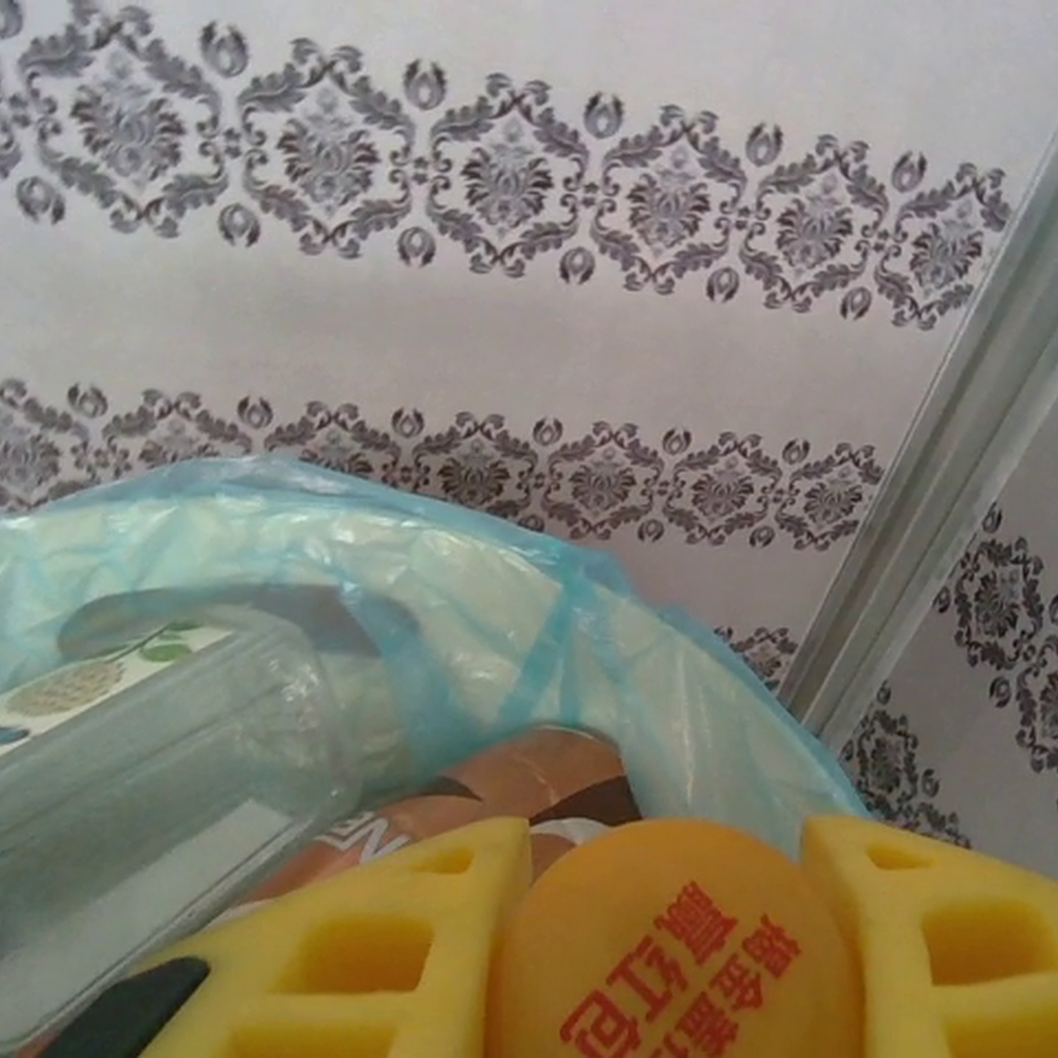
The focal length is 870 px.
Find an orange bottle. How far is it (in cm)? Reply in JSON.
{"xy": [660, 970], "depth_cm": 7.1}
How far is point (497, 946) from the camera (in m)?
0.074
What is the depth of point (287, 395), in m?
0.346
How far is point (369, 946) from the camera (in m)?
0.069
